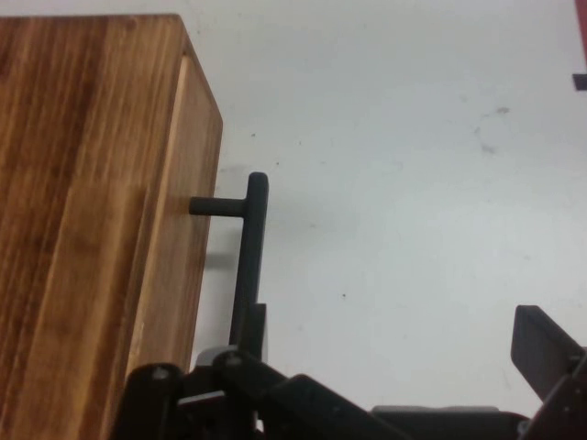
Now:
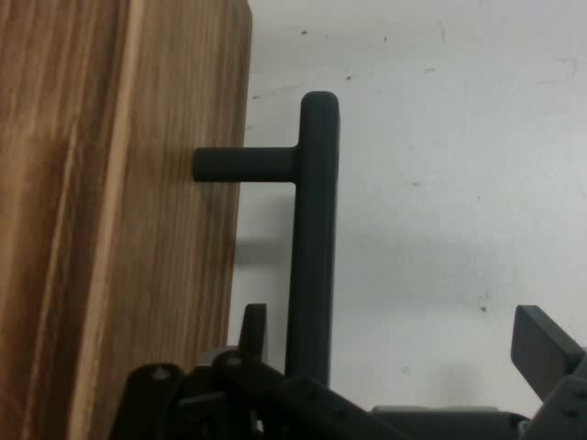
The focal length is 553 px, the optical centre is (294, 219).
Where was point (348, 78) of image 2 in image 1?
[277, 163]
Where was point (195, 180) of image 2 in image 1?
[190, 213]
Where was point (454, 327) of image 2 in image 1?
[327, 305]
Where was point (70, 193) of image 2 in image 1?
[145, 211]
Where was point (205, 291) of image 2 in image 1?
[189, 276]
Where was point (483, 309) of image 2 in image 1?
[344, 295]
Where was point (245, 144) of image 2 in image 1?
[215, 196]
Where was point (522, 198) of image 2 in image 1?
[368, 236]
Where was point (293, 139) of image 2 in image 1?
[243, 195]
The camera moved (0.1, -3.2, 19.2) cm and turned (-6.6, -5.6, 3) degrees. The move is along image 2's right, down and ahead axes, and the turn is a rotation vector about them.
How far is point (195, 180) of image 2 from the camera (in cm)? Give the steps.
Same point in image 1: (190, 213)
Lens distortion: small
Corrected for the turn = (190, 213) rotated by (6.6, 5.6, -3) degrees = (243, 153)
Disparity in x = 243 − 195 = 48 px
Pixels from centre = 243 − 294 = -51 px
Depth = (focal length × move right − pixels from centre × move ahead) ÷ disparity = (553 × 0.1 − (-51) × 19.2) ÷ 48 = (55.3 − (-979.2)) ÷ 48 = 1034.5 ÷ 48 = 21.6 cm
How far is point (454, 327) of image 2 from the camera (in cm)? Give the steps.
Same point in image 1: (327, 305)
Lens distortion: small
Corrected for the turn = (327, 305) rotated by (6.6, 5.6, -3) degrees = (384, 238)
Disparity in y = 238 − 327 = -89 px
Pixels from centre = 238 − 219 = 19 px
Depth = (focal length × move down − pixels from centre × move ahead) ÷ disparity = (553 × (-3.2) − 19 × 19.2) ÷ (-89) = (-1769.6 − 364.8) ÷ (-89) = -2134.4 ÷ (-89) = 24.0 cm
